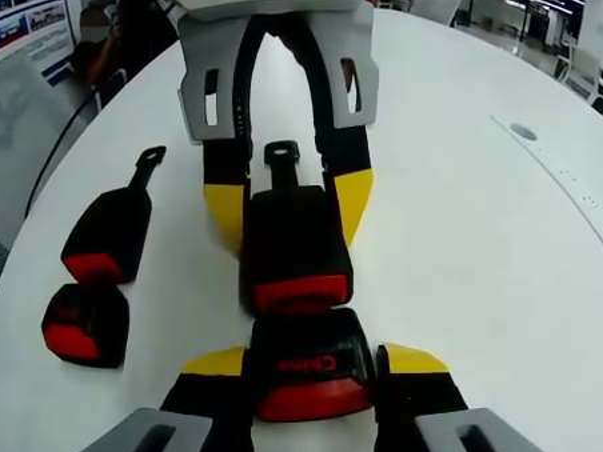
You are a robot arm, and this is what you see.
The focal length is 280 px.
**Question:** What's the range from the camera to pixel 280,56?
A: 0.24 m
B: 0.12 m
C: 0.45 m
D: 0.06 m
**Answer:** C

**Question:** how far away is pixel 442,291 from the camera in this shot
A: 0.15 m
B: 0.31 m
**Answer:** A

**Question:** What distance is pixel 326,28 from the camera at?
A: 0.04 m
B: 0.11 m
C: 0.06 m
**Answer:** B

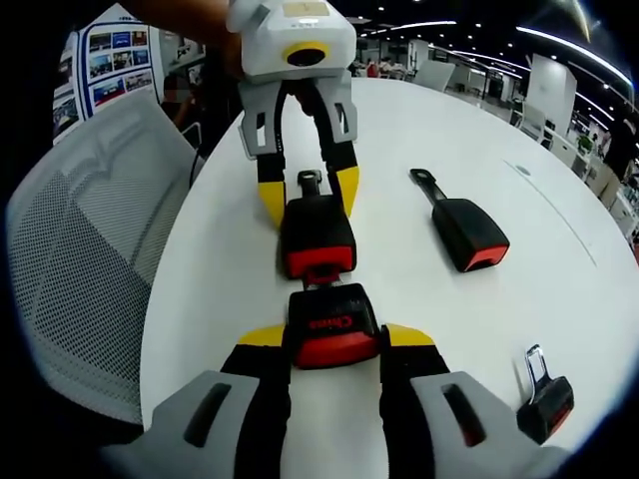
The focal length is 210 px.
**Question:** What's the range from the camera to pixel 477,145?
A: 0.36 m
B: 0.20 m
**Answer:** A

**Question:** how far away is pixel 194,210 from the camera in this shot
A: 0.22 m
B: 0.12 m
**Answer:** A

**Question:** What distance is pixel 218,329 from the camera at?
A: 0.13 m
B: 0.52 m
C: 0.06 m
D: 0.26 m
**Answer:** A

